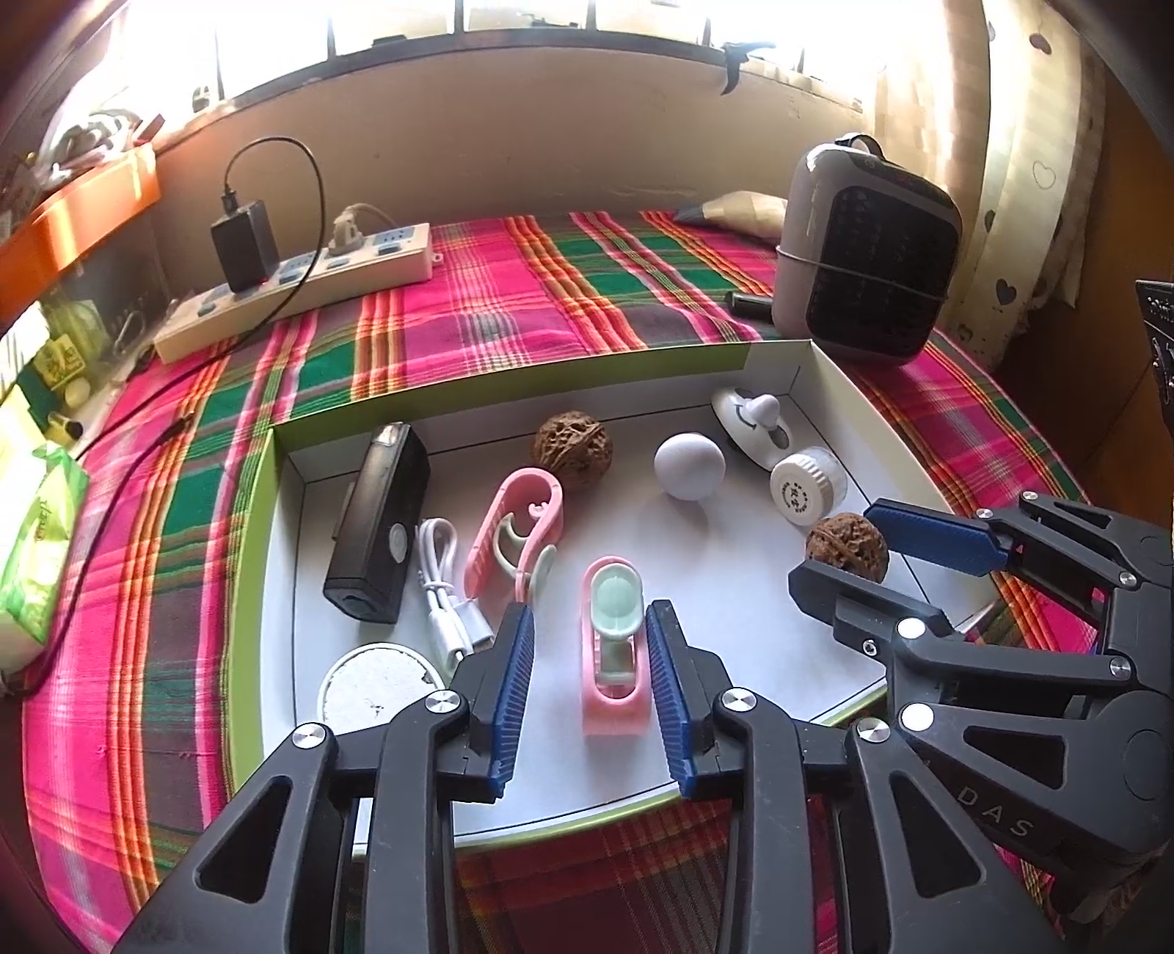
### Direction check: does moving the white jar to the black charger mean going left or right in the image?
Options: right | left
left

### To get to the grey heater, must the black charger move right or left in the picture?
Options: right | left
right

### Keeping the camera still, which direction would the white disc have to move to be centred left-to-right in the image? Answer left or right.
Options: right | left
right

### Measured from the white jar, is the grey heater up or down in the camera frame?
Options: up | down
up

